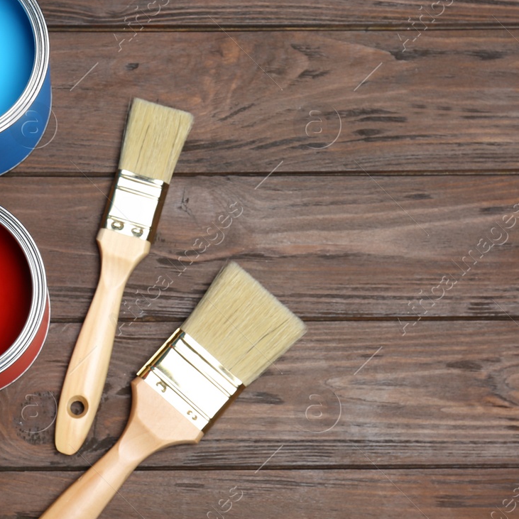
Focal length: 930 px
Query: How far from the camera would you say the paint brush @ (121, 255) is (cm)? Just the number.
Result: 56.0
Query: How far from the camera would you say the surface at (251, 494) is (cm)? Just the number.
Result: 55.9
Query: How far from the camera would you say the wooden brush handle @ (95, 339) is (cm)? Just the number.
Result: 55.4
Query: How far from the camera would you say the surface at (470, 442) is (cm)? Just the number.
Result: 56.9
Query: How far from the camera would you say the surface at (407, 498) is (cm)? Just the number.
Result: 56.5
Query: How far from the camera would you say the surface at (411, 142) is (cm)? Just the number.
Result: 58.6
